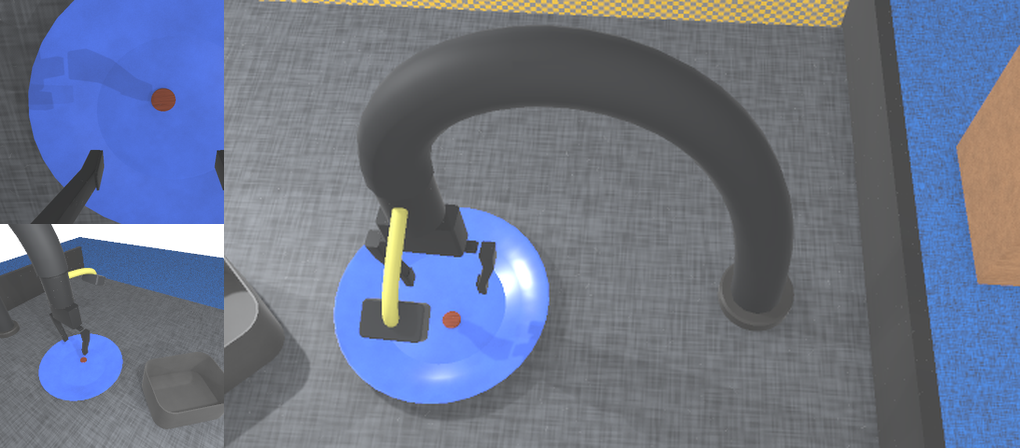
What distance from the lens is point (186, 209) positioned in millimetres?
271

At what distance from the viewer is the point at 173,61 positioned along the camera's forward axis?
0.220 metres

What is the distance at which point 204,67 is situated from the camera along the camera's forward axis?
218 millimetres

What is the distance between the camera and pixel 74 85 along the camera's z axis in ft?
0.771

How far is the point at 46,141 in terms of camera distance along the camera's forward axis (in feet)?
0.821

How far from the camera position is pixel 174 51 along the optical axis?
21.7cm

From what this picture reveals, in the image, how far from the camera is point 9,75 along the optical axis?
0.827 feet

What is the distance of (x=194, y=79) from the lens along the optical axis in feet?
0.734

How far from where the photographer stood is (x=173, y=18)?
0.662 ft
